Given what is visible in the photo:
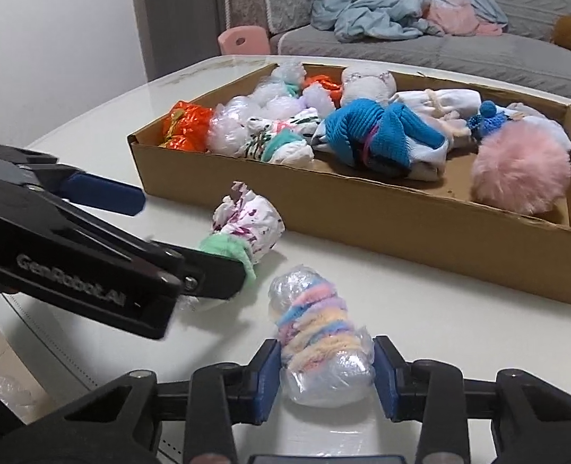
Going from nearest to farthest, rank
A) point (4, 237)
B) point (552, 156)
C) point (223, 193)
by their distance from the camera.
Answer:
point (4, 237) → point (552, 156) → point (223, 193)

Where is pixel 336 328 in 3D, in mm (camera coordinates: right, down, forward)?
(16, 30, 120)

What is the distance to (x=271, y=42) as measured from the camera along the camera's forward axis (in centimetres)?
118.4

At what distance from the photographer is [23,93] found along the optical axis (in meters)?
0.94

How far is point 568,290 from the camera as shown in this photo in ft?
0.51

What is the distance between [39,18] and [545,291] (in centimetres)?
132.6

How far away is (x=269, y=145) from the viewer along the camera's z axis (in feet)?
0.83

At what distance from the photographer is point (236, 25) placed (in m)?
1.22

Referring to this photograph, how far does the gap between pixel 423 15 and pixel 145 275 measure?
4.155 feet

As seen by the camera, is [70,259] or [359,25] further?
[359,25]

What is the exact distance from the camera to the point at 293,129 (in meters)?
0.27

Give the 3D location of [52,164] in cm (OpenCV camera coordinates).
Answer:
(-11.4, -3.4, 16.7)

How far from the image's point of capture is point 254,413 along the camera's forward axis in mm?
87

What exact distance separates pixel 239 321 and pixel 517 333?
131 millimetres

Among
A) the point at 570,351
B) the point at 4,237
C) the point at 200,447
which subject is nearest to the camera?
the point at 200,447

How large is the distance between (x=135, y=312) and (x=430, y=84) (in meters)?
0.31

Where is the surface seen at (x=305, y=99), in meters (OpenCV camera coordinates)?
(0.014, -0.103, 0.296)

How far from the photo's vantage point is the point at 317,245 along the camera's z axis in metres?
0.22

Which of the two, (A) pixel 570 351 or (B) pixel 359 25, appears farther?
(B) pixel 359 25

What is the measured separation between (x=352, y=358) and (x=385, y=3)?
1223mm

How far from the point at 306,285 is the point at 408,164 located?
0.439 ft

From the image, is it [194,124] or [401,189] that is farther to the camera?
[194,124]

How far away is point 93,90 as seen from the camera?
114.4 cm
